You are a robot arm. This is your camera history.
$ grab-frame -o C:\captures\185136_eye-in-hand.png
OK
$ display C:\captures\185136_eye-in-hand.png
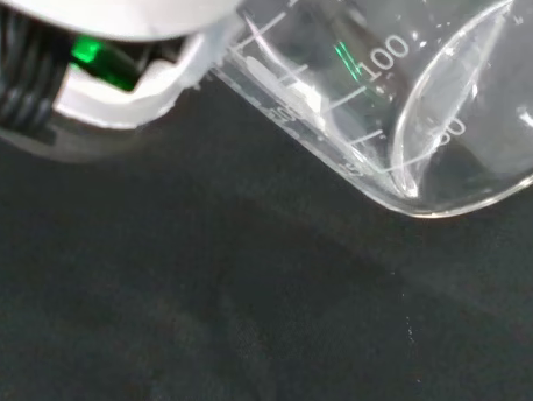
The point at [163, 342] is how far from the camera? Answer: 0.234 m
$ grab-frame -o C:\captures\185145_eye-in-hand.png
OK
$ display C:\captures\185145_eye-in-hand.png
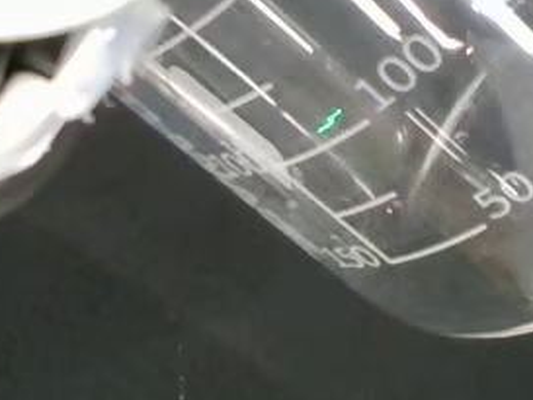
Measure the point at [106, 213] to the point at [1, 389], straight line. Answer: 0.048 m
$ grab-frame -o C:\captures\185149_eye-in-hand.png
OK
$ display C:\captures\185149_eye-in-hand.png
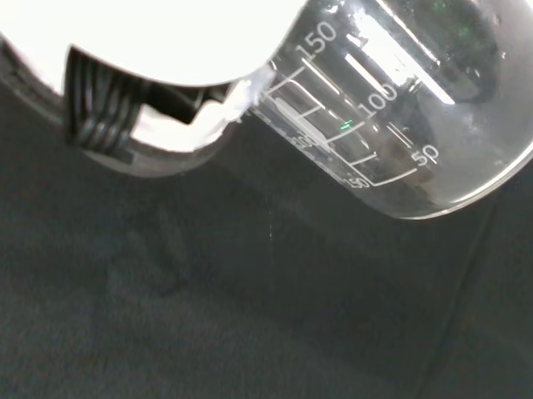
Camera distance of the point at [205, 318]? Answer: 0.283 m
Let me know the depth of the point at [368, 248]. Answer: 0.332 m
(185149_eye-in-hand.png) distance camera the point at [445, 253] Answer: 0.364 m
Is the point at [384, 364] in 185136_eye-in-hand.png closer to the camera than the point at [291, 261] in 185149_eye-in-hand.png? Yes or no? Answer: yes
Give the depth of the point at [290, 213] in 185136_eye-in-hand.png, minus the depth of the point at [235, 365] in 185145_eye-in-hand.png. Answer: -0.047 m
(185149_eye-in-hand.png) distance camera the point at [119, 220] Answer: 0.258 m
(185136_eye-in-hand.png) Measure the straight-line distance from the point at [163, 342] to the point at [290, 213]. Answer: 0.062 m
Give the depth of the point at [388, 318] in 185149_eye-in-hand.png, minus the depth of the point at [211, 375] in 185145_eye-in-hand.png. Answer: 0.050 m
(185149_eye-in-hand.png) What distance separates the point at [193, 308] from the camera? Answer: 0.279 m
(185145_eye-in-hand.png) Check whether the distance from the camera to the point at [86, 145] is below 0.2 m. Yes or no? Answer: no
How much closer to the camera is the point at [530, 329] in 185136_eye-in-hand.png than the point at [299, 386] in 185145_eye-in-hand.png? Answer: 0.057 m
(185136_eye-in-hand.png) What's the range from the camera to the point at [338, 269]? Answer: 0.247 m
